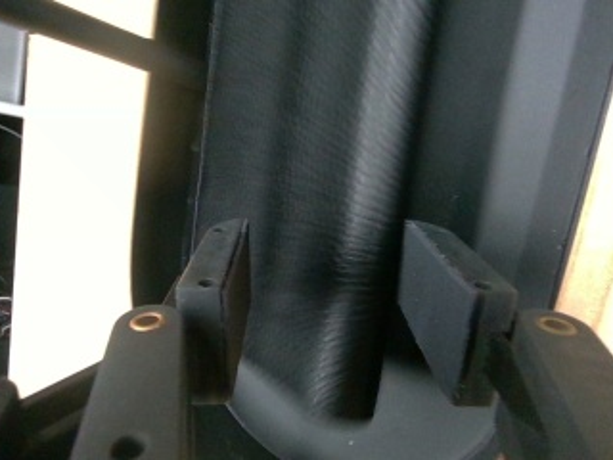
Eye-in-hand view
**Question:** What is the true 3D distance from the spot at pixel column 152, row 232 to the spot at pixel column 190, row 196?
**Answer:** 2.3 centimetres

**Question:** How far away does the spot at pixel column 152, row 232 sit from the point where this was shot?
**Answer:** 17.4 centimetres

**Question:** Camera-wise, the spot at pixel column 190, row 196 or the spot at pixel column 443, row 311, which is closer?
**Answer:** The spot at pixel column 443, row 311

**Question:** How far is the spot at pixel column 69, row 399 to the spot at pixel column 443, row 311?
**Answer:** 6.9 centimetres

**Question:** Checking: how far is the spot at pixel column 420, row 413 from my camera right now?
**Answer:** 12.3 centimetres

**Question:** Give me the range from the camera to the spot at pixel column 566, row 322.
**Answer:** 7.1 centimetres

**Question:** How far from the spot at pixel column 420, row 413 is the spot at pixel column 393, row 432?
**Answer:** 1.8 centimetres

